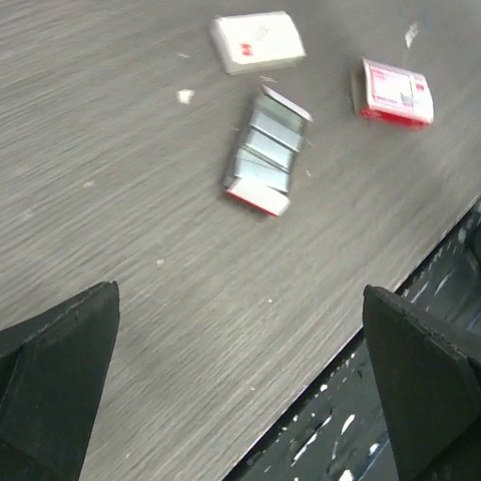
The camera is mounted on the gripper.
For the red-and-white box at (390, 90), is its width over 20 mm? yes
